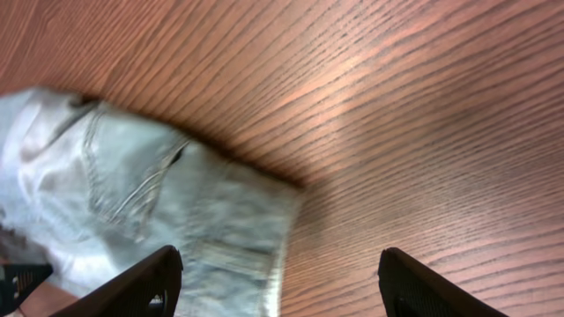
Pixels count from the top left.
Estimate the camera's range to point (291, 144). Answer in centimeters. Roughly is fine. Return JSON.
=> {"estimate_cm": 24}
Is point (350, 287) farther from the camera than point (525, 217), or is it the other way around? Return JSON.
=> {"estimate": "point (350, 287)"}
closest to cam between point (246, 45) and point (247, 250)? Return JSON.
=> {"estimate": "point (246, 45)"}
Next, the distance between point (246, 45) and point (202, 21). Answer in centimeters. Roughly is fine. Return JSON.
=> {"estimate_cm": 4}
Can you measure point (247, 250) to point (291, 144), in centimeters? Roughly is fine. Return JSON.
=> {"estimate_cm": 11}
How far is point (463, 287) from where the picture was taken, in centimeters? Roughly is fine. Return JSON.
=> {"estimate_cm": 22}
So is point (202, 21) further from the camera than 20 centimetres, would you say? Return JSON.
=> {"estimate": true}
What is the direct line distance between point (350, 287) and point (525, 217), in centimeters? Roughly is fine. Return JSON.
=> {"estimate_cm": 15}
